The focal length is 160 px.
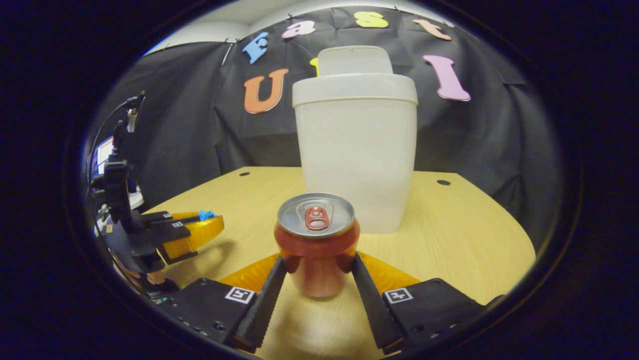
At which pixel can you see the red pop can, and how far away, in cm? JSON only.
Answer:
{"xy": [316, 240], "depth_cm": 9.3}

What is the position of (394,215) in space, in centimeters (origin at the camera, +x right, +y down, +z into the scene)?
(12.8, 6.0, 25.3)

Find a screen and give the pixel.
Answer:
[102,152]

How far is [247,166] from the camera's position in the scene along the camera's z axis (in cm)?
91.8

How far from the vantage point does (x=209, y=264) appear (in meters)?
0.190

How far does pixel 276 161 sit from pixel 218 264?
699 millimetres

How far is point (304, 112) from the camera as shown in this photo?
0.724 ft

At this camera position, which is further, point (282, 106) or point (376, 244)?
point (282, 106)

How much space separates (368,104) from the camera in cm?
18.6

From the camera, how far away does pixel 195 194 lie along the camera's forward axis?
520mm

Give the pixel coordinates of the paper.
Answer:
(206, 214)

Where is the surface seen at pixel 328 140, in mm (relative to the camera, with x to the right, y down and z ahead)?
(11, -76, 230)

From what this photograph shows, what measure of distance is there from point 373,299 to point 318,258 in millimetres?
48

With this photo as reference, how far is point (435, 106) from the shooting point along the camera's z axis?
0.446m

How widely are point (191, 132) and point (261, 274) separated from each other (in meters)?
1.094

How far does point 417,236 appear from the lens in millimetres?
244

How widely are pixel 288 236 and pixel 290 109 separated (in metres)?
0.761

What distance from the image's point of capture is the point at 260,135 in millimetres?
789

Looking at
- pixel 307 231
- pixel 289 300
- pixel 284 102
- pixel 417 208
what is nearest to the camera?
pixel 307 231

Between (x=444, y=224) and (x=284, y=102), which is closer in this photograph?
(x=444, y=224)

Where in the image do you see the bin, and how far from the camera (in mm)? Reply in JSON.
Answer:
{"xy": [356, 150], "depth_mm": 224}
